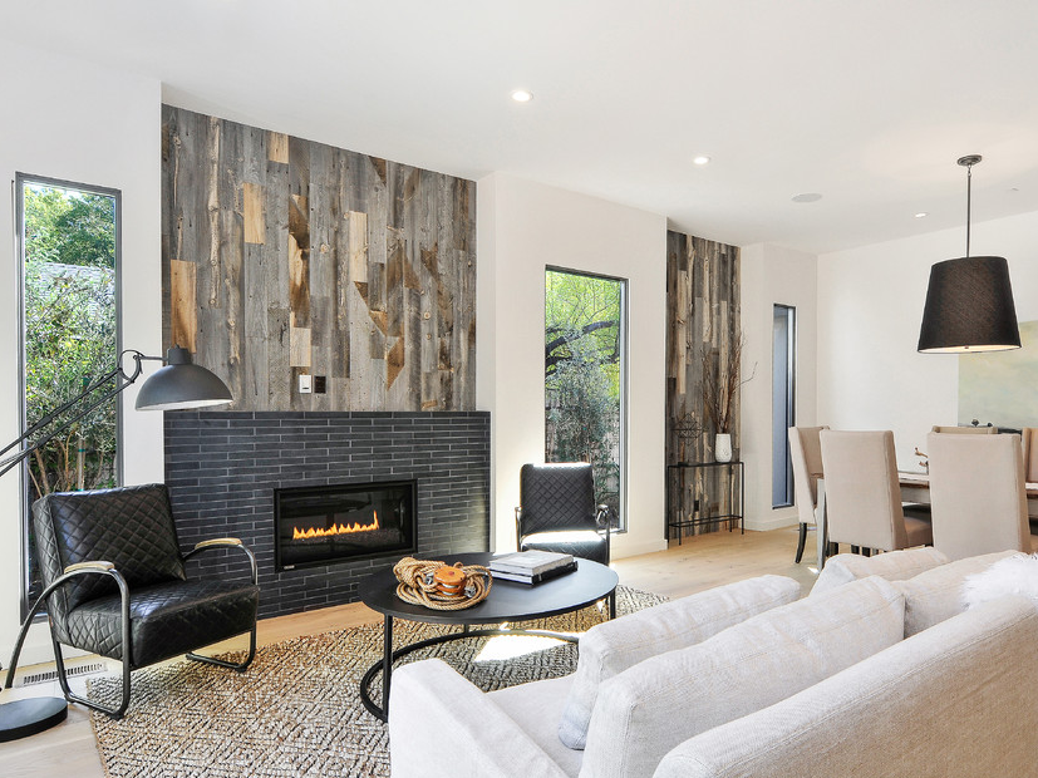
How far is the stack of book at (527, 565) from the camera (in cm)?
301.2
